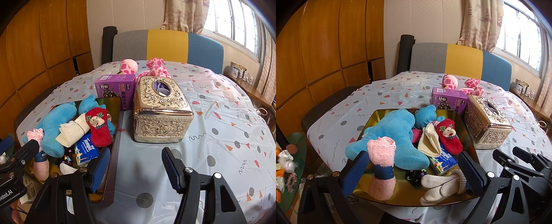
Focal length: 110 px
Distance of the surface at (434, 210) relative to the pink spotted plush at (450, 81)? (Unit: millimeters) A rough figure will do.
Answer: Best guess: 445 mm.
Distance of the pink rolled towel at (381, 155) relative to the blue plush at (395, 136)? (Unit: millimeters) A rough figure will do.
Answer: Best guess: 55 mm.
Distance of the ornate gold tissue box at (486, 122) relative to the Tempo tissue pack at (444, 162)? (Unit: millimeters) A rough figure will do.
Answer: Best guess: 147 mm.
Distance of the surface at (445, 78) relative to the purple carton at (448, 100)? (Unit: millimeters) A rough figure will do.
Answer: Best guess: 148 mm.
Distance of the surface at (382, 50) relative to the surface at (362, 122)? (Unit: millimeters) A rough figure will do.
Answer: Best guess: 1350 mm.
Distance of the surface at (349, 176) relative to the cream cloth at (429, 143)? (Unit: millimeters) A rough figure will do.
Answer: Best guess: 167 mm.
